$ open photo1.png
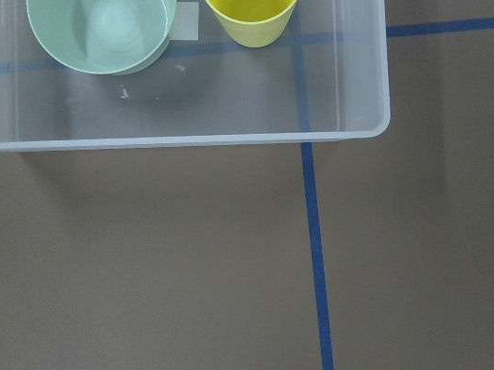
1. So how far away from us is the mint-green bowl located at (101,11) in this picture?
39 cm
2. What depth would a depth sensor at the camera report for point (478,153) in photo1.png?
38 cm
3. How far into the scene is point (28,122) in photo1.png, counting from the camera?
39 cm
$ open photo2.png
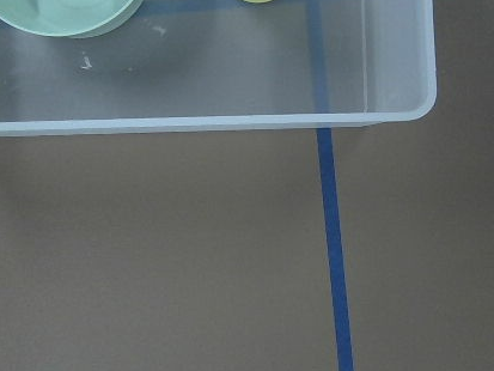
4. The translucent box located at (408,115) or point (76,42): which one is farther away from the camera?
point (76,42)
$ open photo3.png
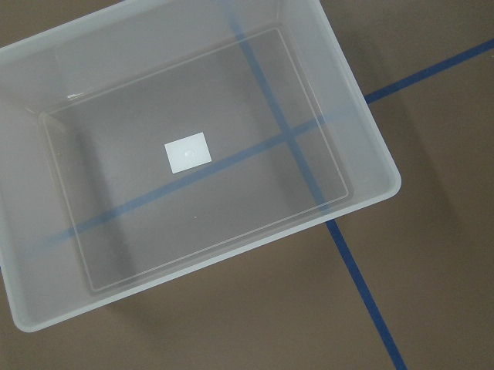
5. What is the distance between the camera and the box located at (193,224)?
38 cm
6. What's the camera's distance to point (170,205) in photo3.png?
38 cm
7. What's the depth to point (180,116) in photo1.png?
39 cm
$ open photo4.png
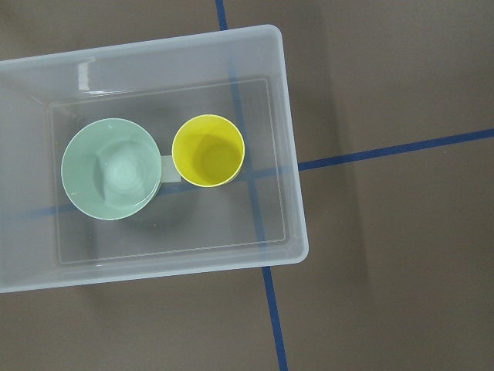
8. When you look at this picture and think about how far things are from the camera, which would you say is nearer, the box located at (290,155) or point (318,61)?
the box located at (290,155)
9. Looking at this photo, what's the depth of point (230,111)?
46 cm
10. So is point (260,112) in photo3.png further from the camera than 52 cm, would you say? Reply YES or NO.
NO
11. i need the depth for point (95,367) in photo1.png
39 cm
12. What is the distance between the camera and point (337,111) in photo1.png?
38 cm
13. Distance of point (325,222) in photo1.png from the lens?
38 cm
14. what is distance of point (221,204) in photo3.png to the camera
38 cm
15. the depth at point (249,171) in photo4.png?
45 cm
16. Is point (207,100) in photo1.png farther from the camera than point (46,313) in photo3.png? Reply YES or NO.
YES
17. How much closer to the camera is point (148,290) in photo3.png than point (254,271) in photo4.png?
7 cm
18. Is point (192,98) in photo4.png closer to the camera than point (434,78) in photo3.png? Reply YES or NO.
NO
